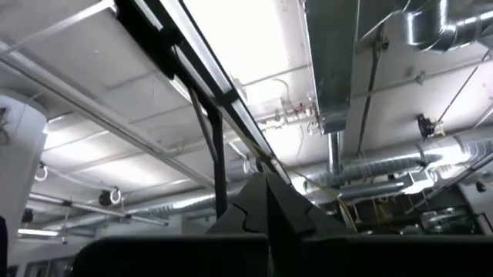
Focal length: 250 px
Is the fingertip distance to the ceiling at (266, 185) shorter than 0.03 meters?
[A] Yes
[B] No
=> A
